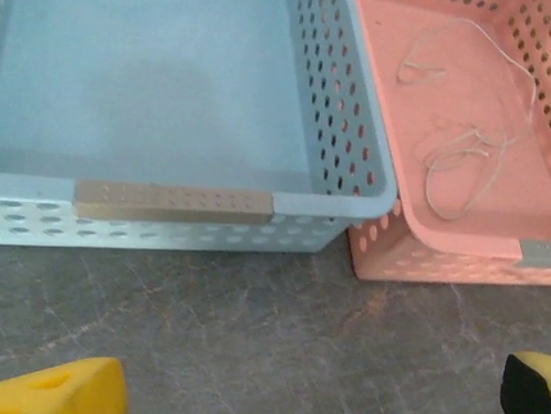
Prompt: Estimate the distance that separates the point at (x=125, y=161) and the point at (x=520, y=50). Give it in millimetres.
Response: ~362 millimetres

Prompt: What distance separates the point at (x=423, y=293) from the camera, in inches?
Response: ~12.6 inches

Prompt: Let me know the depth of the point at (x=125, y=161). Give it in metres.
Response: ~0.299 metres

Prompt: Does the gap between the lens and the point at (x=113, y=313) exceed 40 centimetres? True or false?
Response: false

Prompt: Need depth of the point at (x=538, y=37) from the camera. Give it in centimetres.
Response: ~42.5 centimetres

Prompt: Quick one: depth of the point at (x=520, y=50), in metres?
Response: ~0.444 metres

